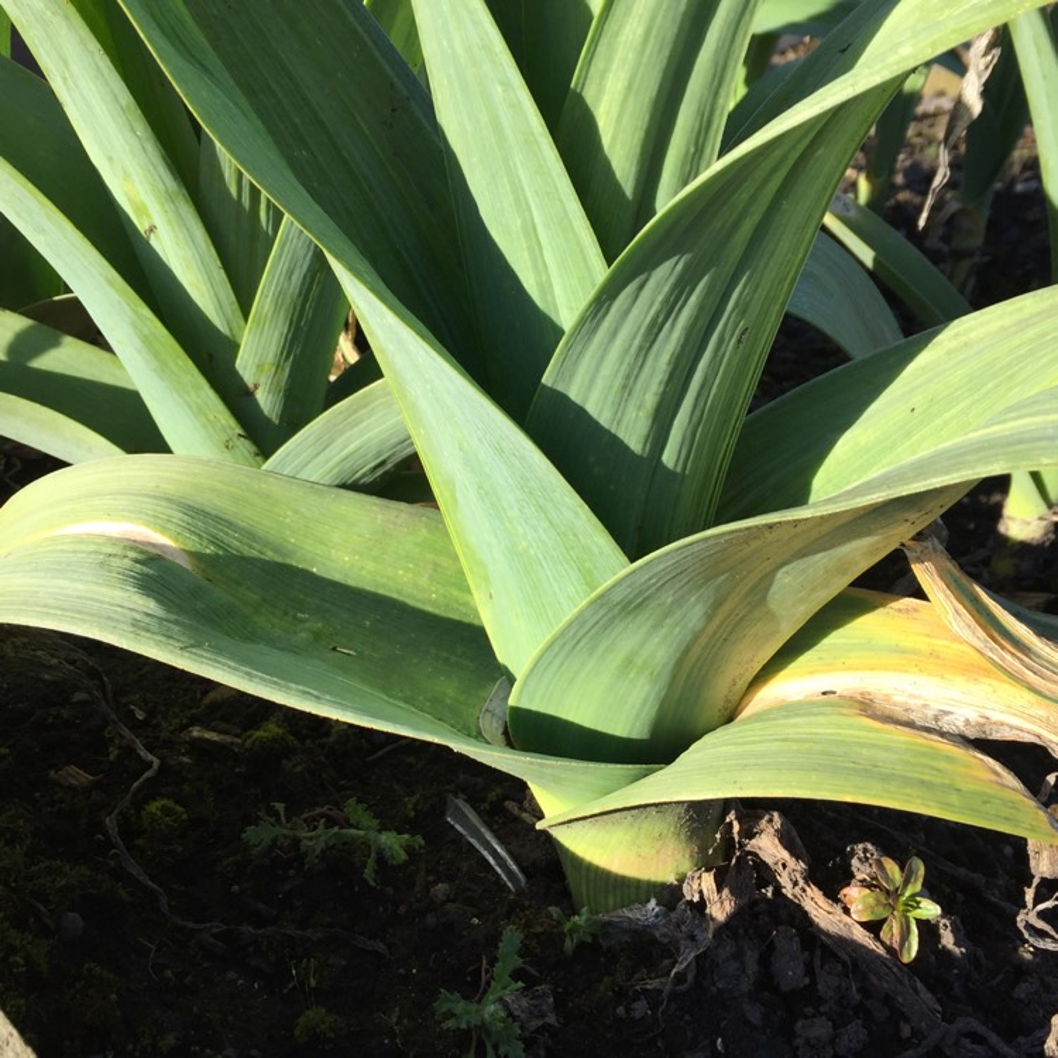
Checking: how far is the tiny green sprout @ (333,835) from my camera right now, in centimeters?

60.3 cm

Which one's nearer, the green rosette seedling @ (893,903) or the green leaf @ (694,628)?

the green leaf

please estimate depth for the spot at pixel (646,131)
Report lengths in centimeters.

46.0 cm

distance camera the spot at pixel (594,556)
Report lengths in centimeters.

47.0 cm

